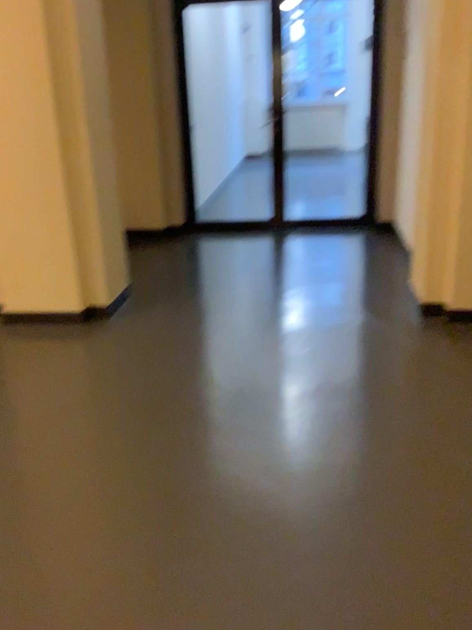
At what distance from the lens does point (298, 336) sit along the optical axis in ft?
12.1

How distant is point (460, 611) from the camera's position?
1.83 meters

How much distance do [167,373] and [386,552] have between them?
64.6 inches

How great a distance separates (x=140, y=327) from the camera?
13.1ft

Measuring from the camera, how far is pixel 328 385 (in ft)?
10.2

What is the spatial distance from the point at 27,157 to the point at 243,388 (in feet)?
6.65

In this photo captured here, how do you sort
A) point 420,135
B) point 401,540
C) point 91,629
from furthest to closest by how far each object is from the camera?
point 420,135 > point 401,540 > point 91,629

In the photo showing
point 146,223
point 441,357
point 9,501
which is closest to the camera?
point 9,501

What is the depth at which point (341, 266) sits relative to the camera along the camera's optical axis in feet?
15.6

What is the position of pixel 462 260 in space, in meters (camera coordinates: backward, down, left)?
(-3.86, -0.32, -1.33)

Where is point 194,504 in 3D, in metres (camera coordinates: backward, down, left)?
(-2.27, 0.66, 0.14)

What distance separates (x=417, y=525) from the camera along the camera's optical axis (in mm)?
2161

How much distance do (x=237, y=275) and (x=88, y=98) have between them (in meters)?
1.53

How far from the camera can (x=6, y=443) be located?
2.81m

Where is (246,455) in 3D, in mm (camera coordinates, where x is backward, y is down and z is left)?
(-2573, 556, -43)

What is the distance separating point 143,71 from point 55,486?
2.77 metres

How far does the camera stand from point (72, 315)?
4.22 metres

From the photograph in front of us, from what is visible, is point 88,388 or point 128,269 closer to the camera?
point 88,388

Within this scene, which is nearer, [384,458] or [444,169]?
[384,458]

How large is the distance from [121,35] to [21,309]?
1846 millimetres

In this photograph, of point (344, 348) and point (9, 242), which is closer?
point (344, 348)

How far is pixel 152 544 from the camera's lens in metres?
2.10

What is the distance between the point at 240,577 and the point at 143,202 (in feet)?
9.81
